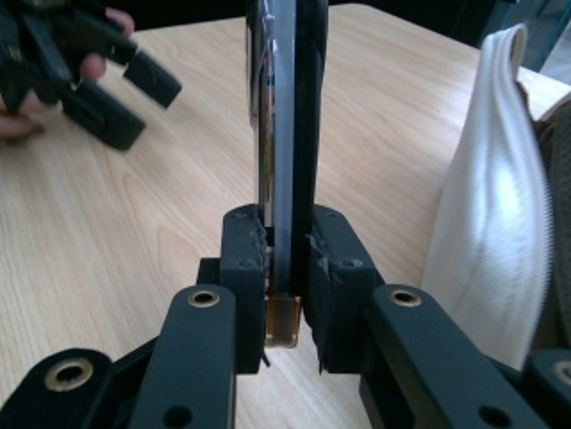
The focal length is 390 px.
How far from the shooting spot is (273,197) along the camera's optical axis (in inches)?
3.43

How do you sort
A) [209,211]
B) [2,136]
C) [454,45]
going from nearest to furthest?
[209,211] < [2,136] < [454,45]

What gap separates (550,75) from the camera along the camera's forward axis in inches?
87.67

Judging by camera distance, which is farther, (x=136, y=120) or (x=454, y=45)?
(x=454, y=45)

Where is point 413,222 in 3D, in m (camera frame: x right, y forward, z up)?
(0.080, 0.253, -0.005)

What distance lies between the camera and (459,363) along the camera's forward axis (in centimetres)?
5.7

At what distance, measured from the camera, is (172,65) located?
39.0cm

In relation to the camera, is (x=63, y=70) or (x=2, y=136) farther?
(x=2, y=136)

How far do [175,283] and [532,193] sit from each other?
156 mm

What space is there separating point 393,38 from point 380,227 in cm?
36.4

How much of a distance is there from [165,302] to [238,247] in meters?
0.123

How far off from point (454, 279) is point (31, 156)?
27.6 centimetres

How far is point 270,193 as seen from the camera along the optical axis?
87 millimetres

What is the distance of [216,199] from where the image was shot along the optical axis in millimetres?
248

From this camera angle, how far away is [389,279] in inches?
8.51

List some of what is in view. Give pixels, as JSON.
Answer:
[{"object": "folded glasses", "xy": [286, 134]}]

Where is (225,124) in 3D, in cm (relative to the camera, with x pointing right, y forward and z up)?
(-5.0, 31.7, 7.4)

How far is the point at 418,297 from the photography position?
2.86 inches
